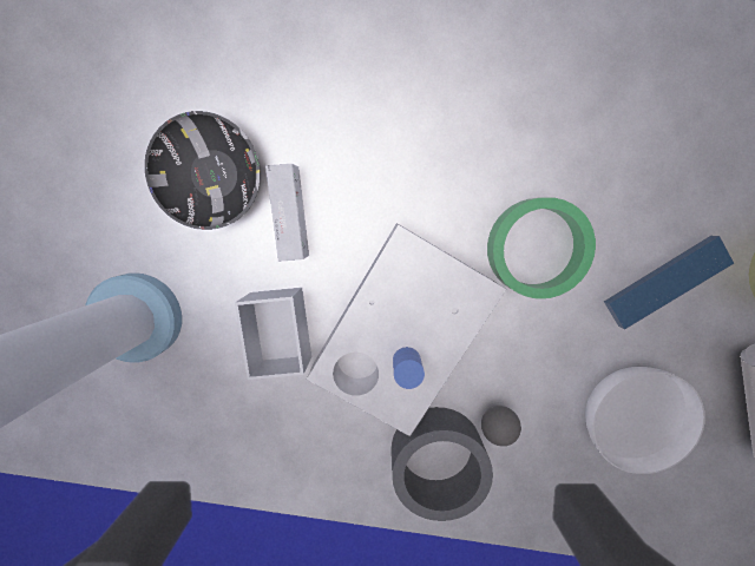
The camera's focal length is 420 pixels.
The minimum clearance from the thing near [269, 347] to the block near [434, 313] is 5 mm.
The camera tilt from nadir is 10°.
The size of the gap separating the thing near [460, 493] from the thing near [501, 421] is 5 mm.
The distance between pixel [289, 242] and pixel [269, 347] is 120 mm.
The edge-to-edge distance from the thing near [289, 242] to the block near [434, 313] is 59 mm.
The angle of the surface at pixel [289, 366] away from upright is 0°.
